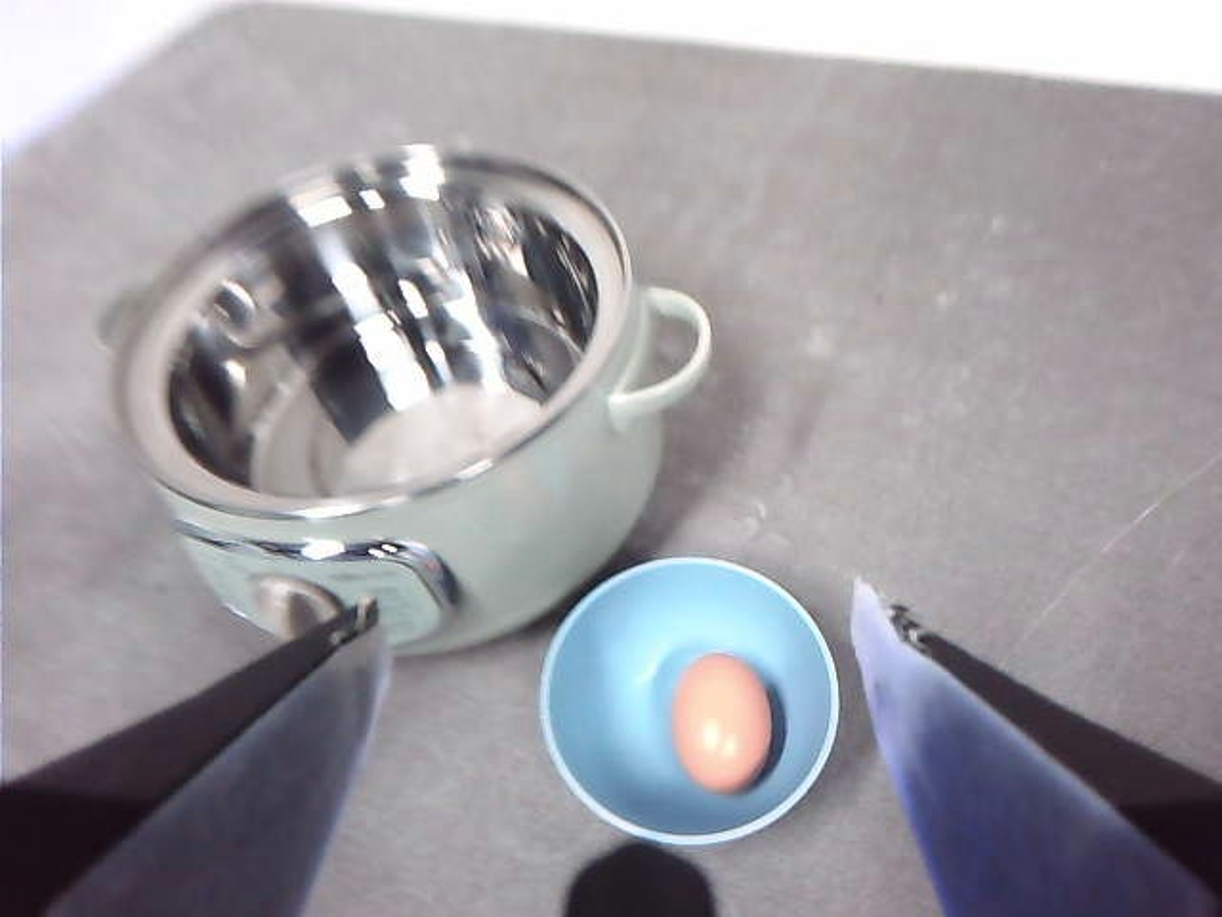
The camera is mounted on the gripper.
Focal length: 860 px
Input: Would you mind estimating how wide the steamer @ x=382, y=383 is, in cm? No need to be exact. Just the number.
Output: 23
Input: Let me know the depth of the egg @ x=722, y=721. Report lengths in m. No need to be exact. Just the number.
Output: 0.35
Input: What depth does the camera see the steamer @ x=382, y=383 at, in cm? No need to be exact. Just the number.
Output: 49
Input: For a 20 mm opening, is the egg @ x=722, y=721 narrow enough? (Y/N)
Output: N.
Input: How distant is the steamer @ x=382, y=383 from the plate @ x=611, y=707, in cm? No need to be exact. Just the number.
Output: 23
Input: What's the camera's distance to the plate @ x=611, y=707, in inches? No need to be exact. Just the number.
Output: 15
